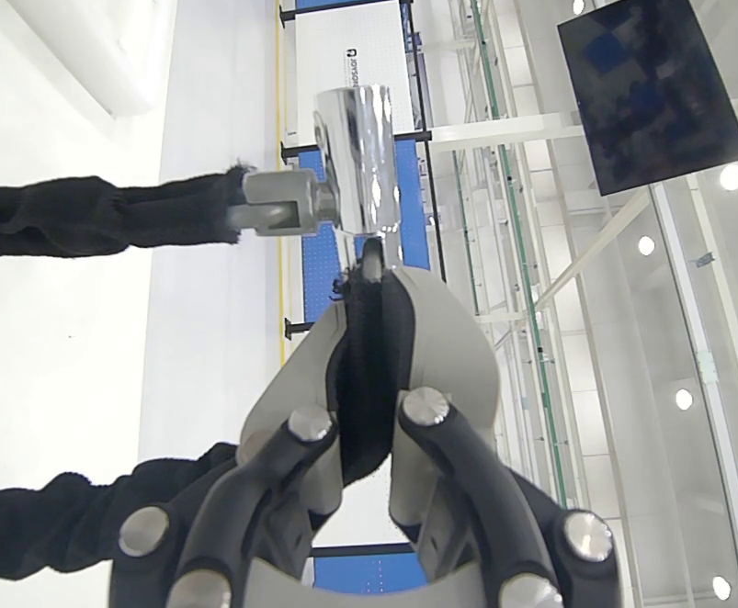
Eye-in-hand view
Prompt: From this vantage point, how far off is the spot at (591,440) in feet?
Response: 14.7 feet

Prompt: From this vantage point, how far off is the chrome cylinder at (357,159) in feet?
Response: 0.4 feet

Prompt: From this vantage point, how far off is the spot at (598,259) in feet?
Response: 14.4 feet

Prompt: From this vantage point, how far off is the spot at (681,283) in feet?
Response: 10.5 feet

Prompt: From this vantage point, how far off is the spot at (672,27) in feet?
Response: 8.6 feet

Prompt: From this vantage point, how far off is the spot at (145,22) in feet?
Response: 1.5 feet

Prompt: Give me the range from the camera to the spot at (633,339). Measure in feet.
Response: 13.5 feet

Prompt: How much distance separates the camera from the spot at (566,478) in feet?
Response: 14.7 feet

